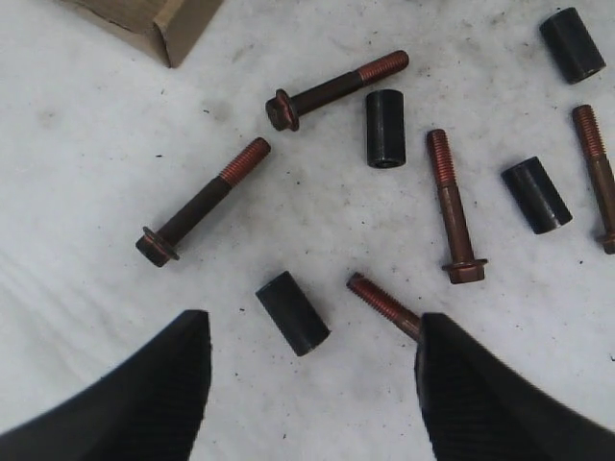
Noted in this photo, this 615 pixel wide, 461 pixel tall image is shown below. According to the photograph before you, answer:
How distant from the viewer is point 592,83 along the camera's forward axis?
0.798 ft

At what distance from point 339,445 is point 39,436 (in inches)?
6.64

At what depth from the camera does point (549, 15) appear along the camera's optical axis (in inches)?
9.71

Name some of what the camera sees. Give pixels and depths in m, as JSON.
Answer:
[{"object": "rusty bolt", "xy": [382, 302], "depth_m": 0.211}, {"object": "short black sleeve", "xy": [292, 312], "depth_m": 0.201}]

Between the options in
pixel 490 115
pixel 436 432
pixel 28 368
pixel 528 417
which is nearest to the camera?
pixel 528 417

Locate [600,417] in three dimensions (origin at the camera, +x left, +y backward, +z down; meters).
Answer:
(-0.134, -0.220, 0.095)

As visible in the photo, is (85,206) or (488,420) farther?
(85,206)

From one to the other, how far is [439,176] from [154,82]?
14.1 cm

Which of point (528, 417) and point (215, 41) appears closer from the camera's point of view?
point (528, 417)

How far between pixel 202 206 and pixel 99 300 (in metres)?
0.061

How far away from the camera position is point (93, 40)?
0.740 ft

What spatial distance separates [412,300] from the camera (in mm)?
220

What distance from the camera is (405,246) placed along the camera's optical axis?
0.224 metres

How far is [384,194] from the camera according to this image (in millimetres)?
226

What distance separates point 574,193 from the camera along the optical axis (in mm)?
234

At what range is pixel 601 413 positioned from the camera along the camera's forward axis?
0.220m

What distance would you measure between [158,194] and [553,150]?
0.192 m

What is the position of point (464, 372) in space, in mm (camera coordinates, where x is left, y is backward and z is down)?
(-29, -90, 30)
